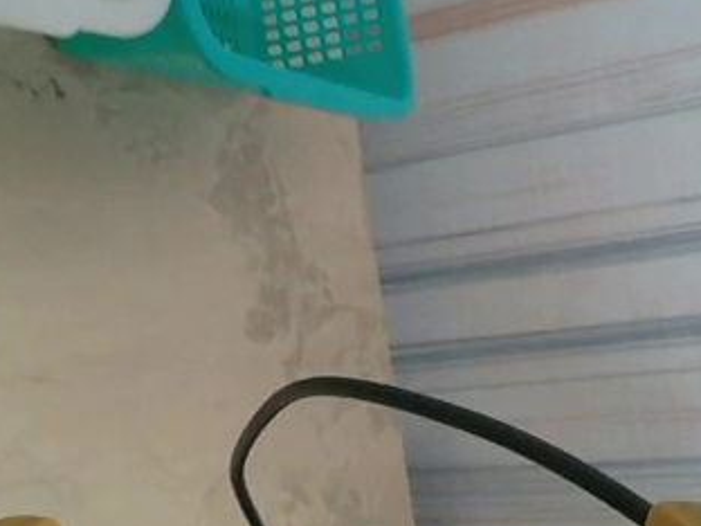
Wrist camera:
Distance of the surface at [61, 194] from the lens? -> 16.4 in.
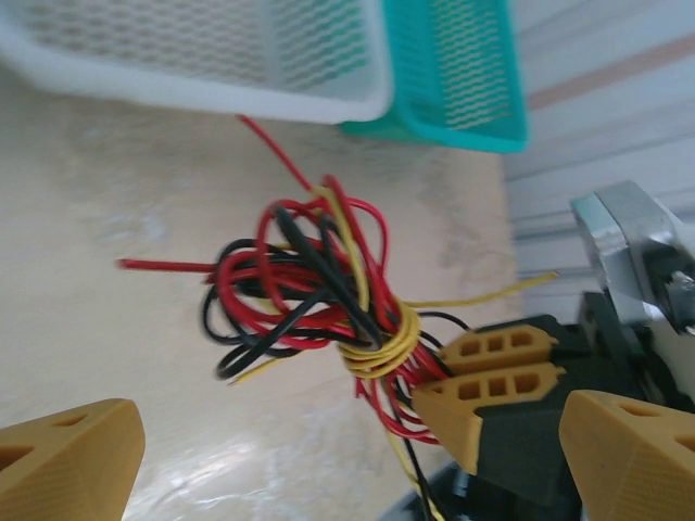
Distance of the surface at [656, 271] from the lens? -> 5.2 in.
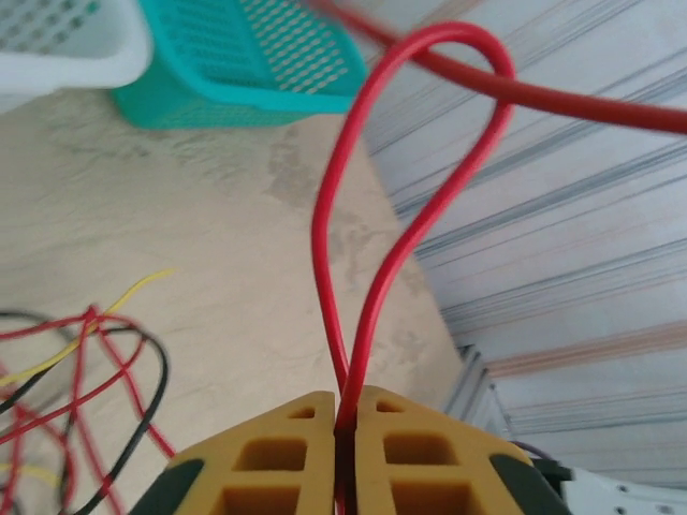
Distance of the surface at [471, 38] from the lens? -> 2.7 in.
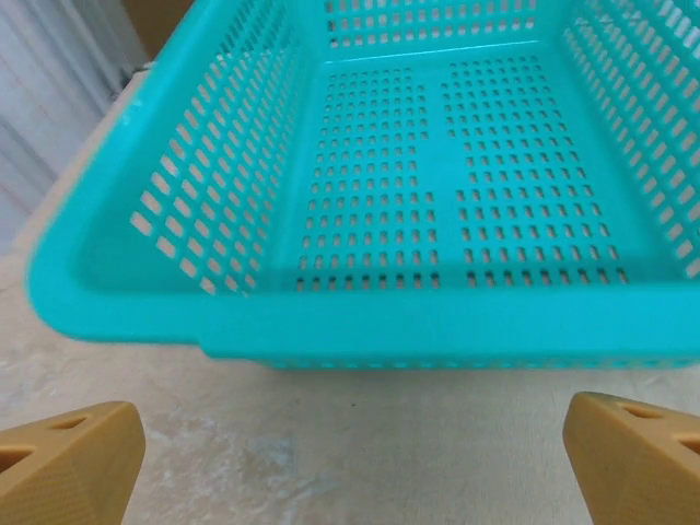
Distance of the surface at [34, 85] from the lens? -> 15.2 in.
